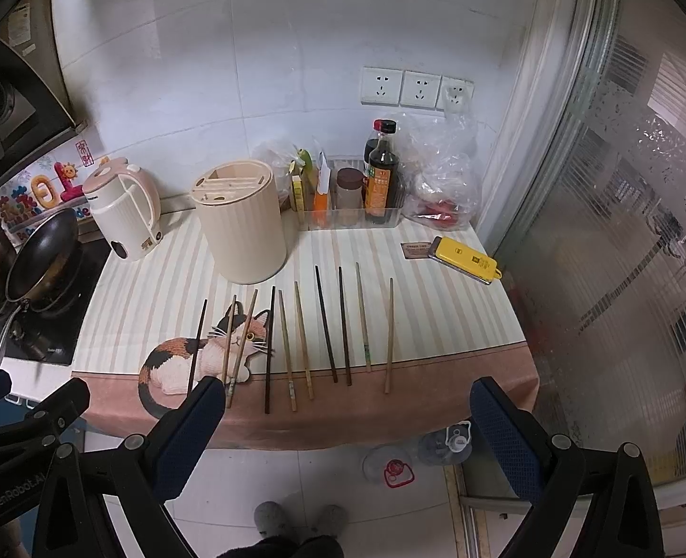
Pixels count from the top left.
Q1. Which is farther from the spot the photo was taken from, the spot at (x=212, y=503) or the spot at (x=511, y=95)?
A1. The spot at (x=212, y=503)

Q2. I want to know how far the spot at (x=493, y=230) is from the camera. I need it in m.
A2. 0.73 meters

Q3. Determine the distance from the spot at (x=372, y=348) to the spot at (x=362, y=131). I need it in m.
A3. 0.46 meters

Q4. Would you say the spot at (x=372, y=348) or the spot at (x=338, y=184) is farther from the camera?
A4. The spot at (x=338, y=184)

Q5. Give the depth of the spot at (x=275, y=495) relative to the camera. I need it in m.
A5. 0.89 meters

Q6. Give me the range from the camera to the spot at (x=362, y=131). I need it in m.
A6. 0.59 meters

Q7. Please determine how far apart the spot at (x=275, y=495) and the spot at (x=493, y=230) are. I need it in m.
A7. 1.19 meters

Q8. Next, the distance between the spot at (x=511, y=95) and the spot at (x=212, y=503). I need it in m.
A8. 1.66 meters

